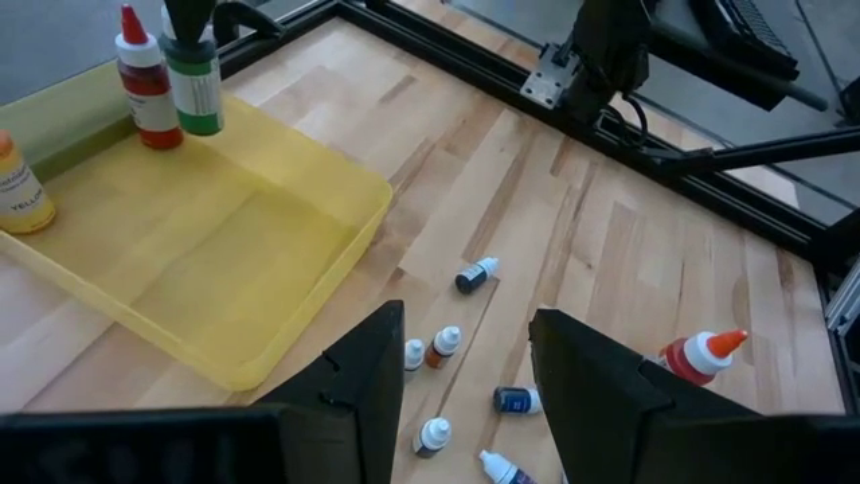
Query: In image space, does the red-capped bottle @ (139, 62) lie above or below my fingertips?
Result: Above.
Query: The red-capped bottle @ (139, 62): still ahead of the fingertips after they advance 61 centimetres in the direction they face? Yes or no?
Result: No.
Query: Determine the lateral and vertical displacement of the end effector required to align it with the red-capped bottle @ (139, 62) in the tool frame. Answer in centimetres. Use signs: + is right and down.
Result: (-23, -7)
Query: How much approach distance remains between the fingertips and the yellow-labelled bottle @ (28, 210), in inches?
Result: 8
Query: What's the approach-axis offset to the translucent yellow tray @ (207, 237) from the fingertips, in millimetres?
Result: 236
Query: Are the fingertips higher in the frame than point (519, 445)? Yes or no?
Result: Yes.
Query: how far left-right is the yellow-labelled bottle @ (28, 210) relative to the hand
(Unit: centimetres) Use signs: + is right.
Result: -29
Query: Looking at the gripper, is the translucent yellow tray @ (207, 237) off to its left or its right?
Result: left
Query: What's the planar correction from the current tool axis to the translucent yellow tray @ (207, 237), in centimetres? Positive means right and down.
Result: (-19, 6)
